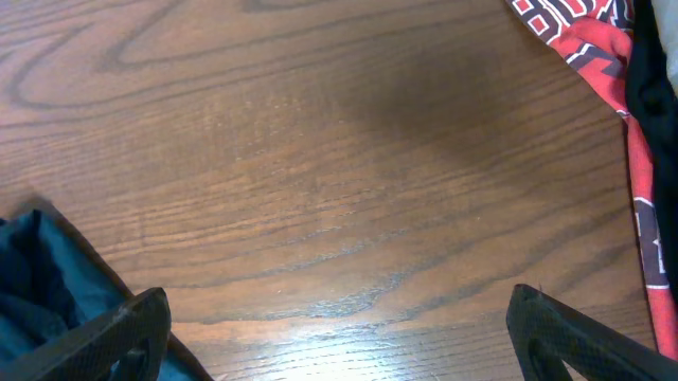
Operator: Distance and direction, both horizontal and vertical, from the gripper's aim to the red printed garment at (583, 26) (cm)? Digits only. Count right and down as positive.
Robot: [+14.2, -7.5]
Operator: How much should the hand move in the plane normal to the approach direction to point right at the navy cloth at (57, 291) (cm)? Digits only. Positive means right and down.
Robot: [-22.4, +11.7]
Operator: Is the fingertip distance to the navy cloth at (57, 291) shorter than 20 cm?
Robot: No.
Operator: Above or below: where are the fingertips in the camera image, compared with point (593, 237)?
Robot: Below.
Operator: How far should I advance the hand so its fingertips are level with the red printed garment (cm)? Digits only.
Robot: 14.7
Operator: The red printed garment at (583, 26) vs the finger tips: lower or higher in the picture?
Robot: Higher.
